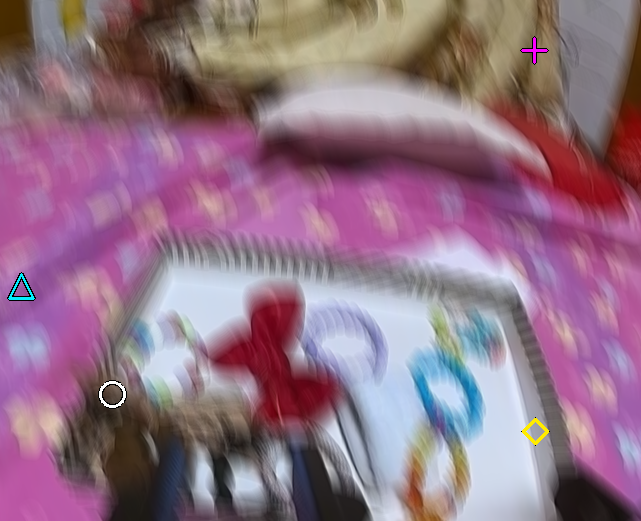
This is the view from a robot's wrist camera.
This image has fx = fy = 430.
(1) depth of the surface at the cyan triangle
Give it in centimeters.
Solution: 31.5
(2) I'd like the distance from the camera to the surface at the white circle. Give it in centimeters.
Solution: 22.1
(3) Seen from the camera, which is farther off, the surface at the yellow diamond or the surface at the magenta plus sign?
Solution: surface at the magenta plus sign
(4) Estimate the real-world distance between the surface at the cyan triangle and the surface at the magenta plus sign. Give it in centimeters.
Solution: 117.7
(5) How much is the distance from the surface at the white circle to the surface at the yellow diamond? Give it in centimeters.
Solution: 31.0
